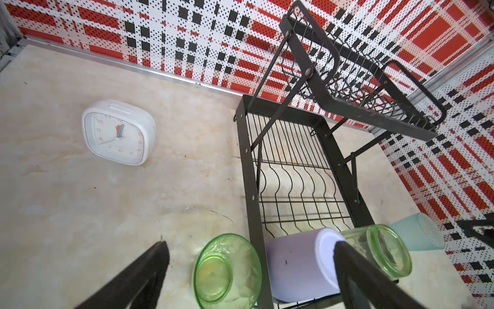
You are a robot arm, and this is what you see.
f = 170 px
camera to the surface at <444, 295> distance pls
=> It's roughly 450 mm from the lens.
camera to the lavender tumbler at <297, 261> distance pls
=> It's roughly 199 mm from the lens.
camera to the surface at <452, 42> distance pls
=> It's roughly 543 mm from the lens.
camera to the surface at <126, 135> distance pls
=> It's roughly 272 mm from the lens.
